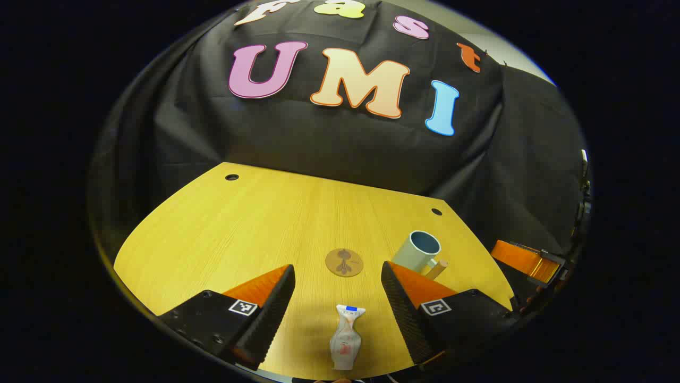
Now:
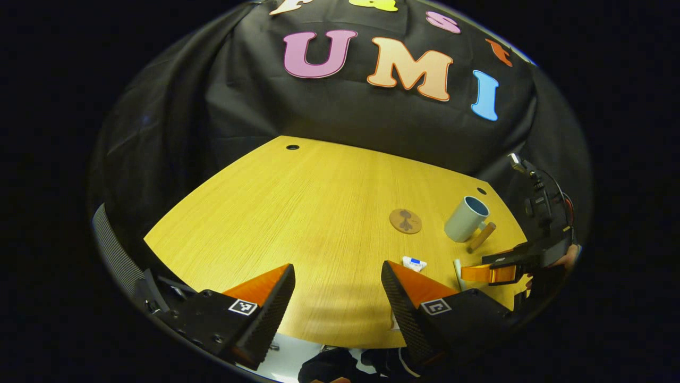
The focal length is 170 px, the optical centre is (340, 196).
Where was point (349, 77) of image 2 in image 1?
[292, 96]
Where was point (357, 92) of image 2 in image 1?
[300, 113]
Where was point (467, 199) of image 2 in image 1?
[414, 235]
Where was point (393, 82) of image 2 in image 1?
[338, 100]
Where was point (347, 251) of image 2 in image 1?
hidden
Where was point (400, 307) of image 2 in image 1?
on the gripper
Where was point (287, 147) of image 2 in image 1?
[226, 176]
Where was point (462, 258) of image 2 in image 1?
hidden
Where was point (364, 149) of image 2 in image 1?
[307, 175]
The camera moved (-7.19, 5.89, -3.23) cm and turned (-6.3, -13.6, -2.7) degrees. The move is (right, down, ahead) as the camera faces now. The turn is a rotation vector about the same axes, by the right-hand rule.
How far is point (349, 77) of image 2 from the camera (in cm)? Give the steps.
In image 1: (292, 96)
Lens distortion: too large to triangulate
Depth by eye: about 51.2 cm
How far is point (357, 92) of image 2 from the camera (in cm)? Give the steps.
In image 1: (300, 113)
Lens distortion: too large to triangulate
Depth by eye: about 55.6 cm
